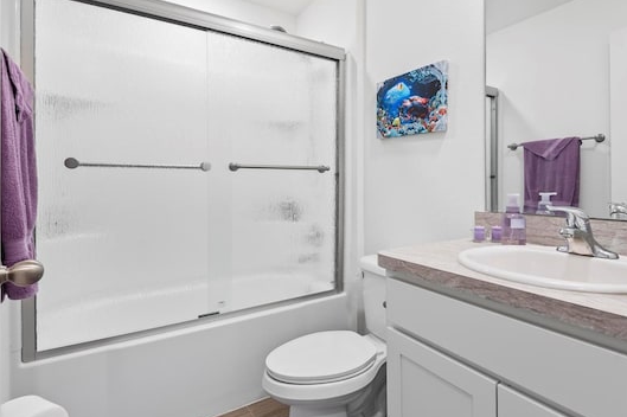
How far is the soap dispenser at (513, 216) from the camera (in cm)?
117.9
